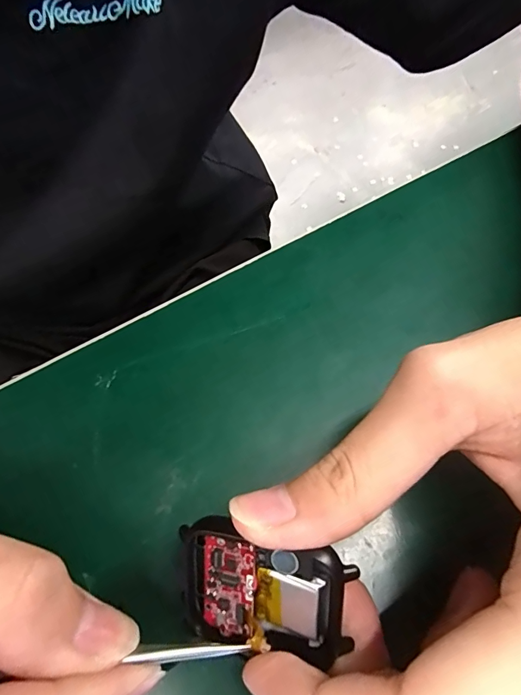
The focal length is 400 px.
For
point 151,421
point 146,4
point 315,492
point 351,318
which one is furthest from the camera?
point 146,4

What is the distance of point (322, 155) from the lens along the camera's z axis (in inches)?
55.95

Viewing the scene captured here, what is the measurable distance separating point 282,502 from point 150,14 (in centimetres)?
24.3

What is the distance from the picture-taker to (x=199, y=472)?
14.2cm

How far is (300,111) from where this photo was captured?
60.88 inches

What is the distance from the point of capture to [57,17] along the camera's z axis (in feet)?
0.664

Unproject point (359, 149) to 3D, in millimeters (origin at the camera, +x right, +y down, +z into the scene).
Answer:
(358, -716, 1462)

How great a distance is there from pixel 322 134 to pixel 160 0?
4.764ft

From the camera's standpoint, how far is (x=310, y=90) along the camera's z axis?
160.5 centimetres

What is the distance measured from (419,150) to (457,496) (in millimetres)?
1602

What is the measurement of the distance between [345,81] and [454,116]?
0.455m

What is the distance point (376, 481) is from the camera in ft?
0.328

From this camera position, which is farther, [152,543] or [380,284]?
[380,284]

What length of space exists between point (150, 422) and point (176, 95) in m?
0.185

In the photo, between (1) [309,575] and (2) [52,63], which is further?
(2) [52,63]

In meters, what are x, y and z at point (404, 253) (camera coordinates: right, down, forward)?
(0.068, -0.045, 0.191)

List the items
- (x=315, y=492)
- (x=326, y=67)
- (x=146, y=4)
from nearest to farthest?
(x=315, y=492), (x=146, y=4), (x=326, y=67)

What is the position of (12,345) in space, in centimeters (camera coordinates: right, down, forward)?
(-21.8, -0.2, 35.5)

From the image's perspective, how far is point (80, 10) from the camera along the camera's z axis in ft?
0.655

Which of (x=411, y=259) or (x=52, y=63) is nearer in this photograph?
(x=411, y=259)

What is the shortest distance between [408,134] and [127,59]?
157.7 centimetres

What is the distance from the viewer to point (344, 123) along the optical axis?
60.44 inches

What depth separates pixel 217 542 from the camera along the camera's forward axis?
0.111 metres
